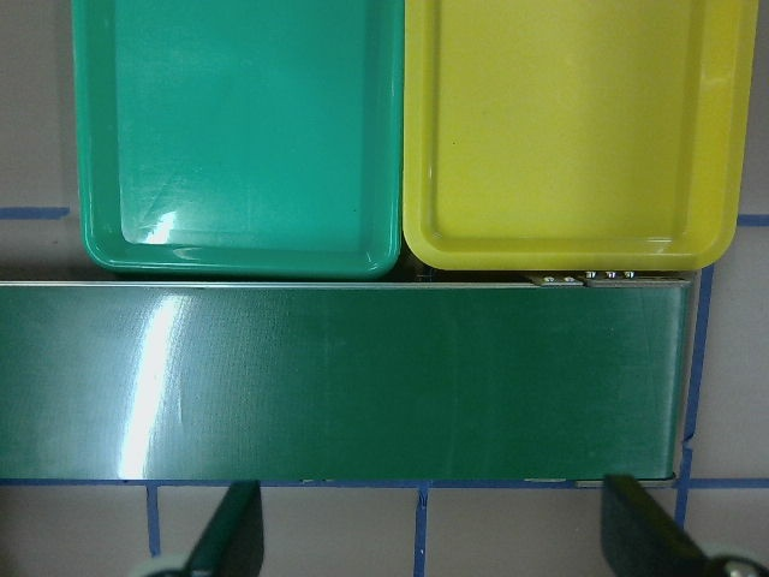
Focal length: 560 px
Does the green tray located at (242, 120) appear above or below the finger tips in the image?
In the image, the green tray located at (242, 120) is above the finger tips.
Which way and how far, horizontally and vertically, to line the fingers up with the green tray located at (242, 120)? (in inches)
For the TCP to aim directly at the green tray located at (242, 120), the required in-plane correction is 5.1 inches left and 6.3 inches up.
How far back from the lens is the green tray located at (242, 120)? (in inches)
The estimated depth of the green tray located at (242, 120) from the camera is 17.7 inches.
